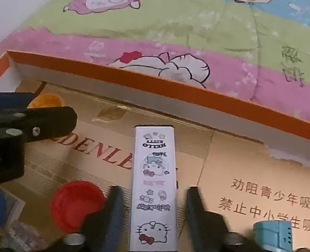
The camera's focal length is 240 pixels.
The distance between the lens and the spot at <255, 150> is 0.145 m.
Of the spot at <128, 120> and the spot at <79, 194>, the one nearer the lens is the spot at <79, 194>.
The spot at <291, 186> appears at a camera distance of 0.129 m.
The distance of the white box at <153, 189> from the spot at <255, 150> is about 0.072 m.
The real-world distance between the spot at <253, 148> and the spot at <291, 186> is approximately 0.036 m.
